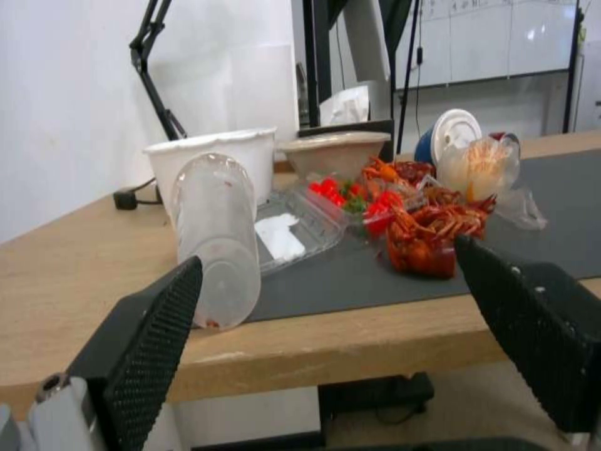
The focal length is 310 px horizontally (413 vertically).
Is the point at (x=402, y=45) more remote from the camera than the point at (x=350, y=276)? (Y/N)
Y

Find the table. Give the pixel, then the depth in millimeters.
(x=328, y=254), 315 mm

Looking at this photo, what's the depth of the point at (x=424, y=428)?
approximately 1075 mm

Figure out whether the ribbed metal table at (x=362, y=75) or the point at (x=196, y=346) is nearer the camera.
not found

